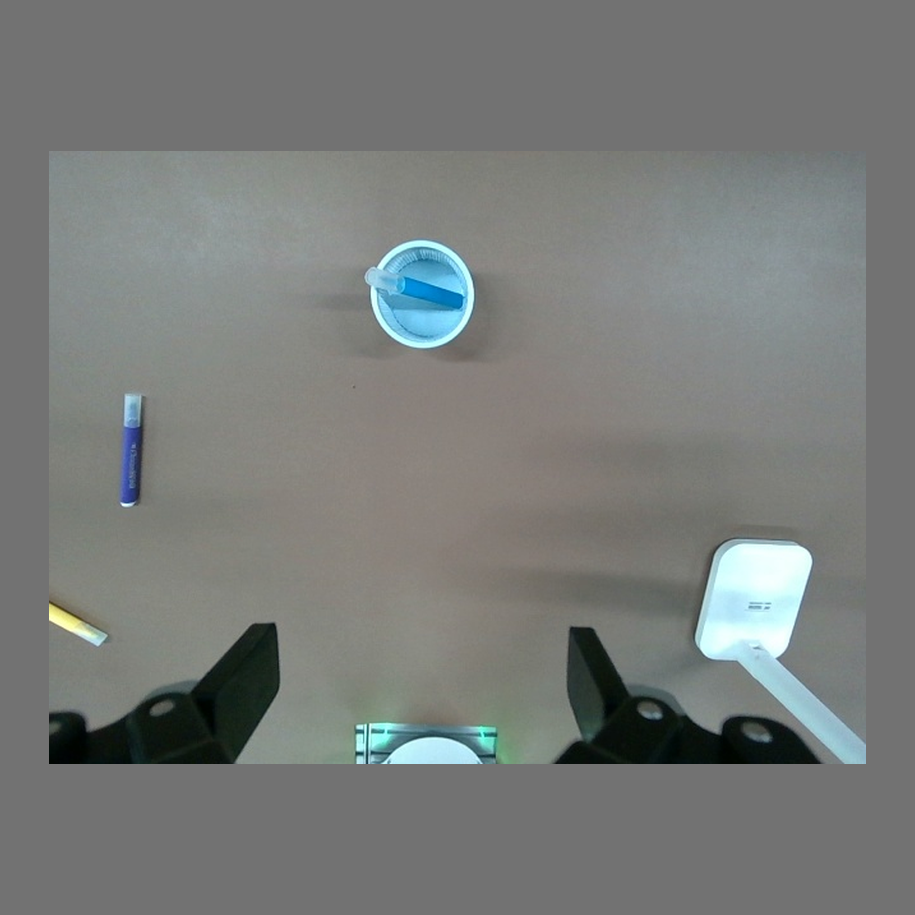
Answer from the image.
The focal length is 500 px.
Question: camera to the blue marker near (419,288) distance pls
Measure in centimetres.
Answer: 44.9

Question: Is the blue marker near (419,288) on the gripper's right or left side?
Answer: left

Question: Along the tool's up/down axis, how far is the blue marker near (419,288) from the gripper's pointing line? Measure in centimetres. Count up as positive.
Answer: +18.1

